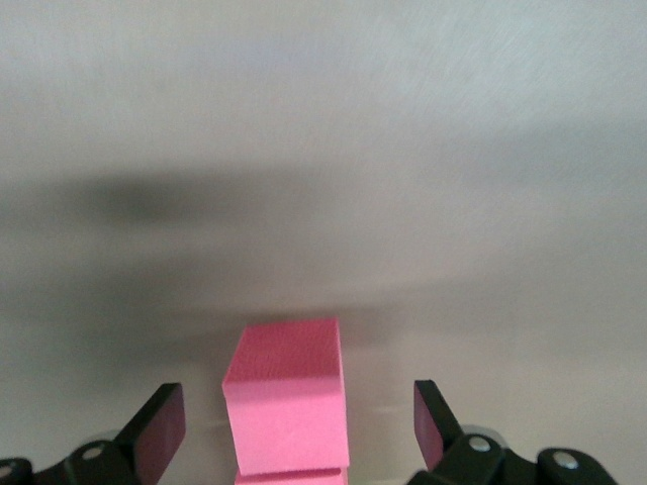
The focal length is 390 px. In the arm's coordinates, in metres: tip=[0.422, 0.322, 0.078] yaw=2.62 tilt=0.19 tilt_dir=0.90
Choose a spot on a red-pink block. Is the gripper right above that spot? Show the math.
Red-pink block: at (284, 379)
Where the gripper would land: (310, 301)
Gap right in the image ≈ -0.011 m
Gap up in the image ≈ -0.015 m
Image right, in the arm's axes = (cos(yaw), sin(yaw)) = (cos(2.62), sin(2.62)) = (-0.867, 0.498)
Image up, in the arm's axes = (-sin(yaw), cos(yaw)) = (-0.498, -0.867)
Move = gap right × image right + gap up × image up = -0.011 × (-0.867, 0.498) + (-0.015) × (-0.498, -0.867) = (0.017, 0.008) m
Target = tip + move = (0.422, 0.322) + (0.017, 0.008) = (0.439, 0.330) m
Distance to move = √(0.017² + 0.008²) = 0.019 m
Lined up (within 0.02 m)? 0.019 < 0.02, so yes
